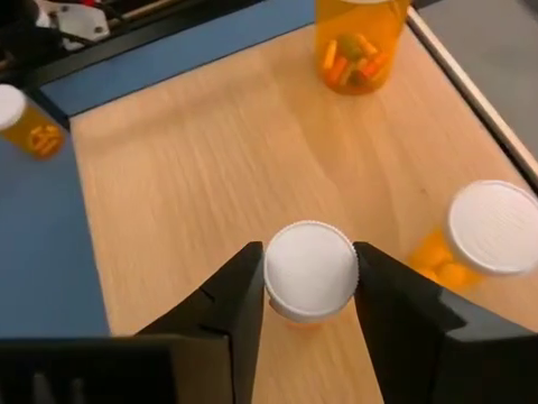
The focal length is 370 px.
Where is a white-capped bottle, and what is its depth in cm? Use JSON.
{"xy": [311, 294], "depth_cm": 9.5}
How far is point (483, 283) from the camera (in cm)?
15.0
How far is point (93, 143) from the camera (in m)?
0.198
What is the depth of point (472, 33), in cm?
137.8
